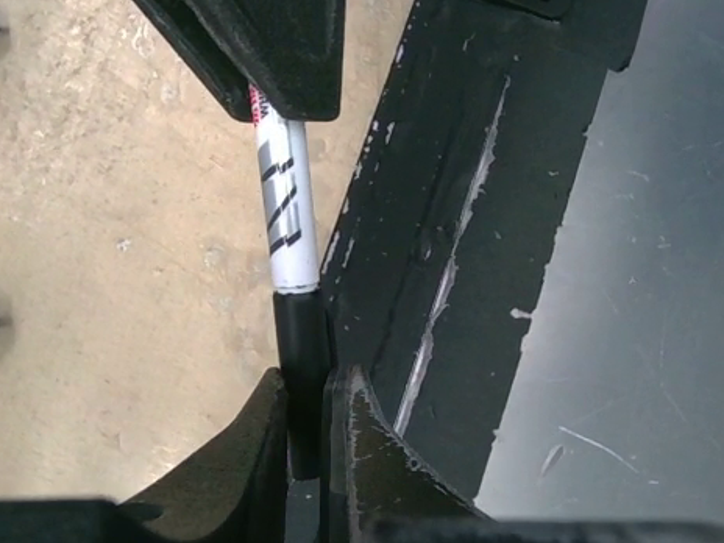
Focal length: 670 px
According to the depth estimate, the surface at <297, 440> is 14 cm from the camera.
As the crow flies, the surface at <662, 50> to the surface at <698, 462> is 22 cm.
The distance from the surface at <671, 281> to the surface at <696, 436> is 8 cm.
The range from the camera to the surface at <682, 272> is 36 cm.
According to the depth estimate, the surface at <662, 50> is 37 cm from the camera.
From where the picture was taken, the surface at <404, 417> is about 34 cm away.
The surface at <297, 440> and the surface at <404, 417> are 20 cm apart.
